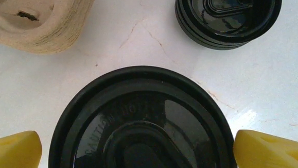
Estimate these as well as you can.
**What two moves in the plane perpendicular to the gripper's axis would put the TCP in line with the lid at (141,133)? I need it in centimetres. Return JSON. Use signs: + is right and down.**
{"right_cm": 0.2, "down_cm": -0.7}

